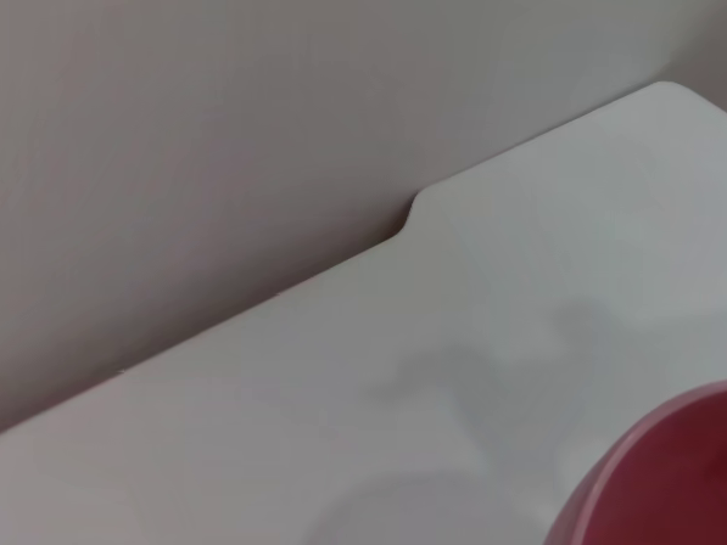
[request] Estimate the real-world distance between the spot at pixel (235, 529) and the spot at pixel (544, 313).
A) 234 millimetres B) 366 millimetres
[reply] A
[request] At what distance from the camera does the spot at pixel (544, 313) appear?
A) 461 millimetres B) 800 millimetres
[reply] A
[request] camera distance: the spot at pixel (235, 529) less than the spot at pixel (469, 46)?
A) No B) Yes
[reply] B
[request] Give the 3D distance separating the spot at pixel (426, 365) and the spot at pixel (407, 473).
A) 70 millimetres B) 720 millimetres C) 152 millimetres D) 331 millimetres
[reply] A
[request] What's the front-to-back distance from the spot at pixel (275, 341) to the spot at pixel (711, 166), relative to the camera?
A) 233 millimetres B) 115 millimetres
[reply] A
[request] If I'm looking through this camera, how far away is the spot at pixel (407, 473)?
A) 198 millimetres B) 360 millimetres C) 655 millimetres
[reply] B
